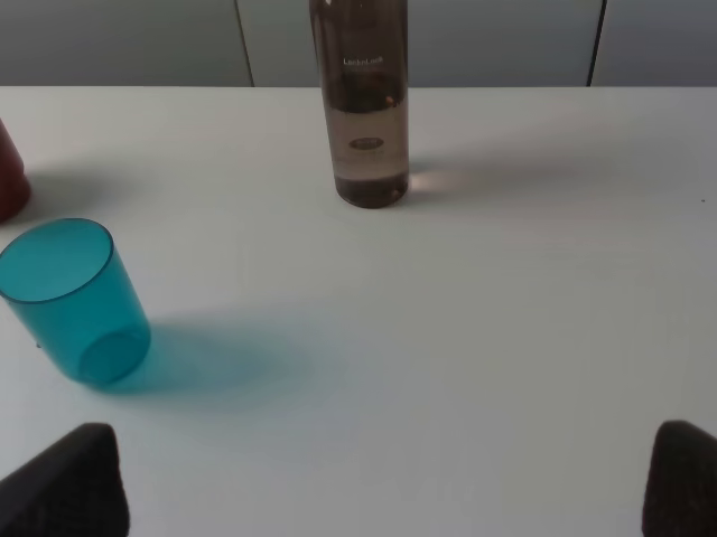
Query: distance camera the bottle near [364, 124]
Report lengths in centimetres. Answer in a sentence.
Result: The distance between the lens and the bottle near [364, 124] is 50.5 cm.
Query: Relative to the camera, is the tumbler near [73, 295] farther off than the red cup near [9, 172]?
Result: no
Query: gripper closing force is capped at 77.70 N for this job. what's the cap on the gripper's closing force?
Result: 77.70 N
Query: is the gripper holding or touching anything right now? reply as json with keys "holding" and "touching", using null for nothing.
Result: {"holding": null, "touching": null}
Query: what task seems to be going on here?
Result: probably picking up or pouring into a cup
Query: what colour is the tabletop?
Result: the tabletop is white.
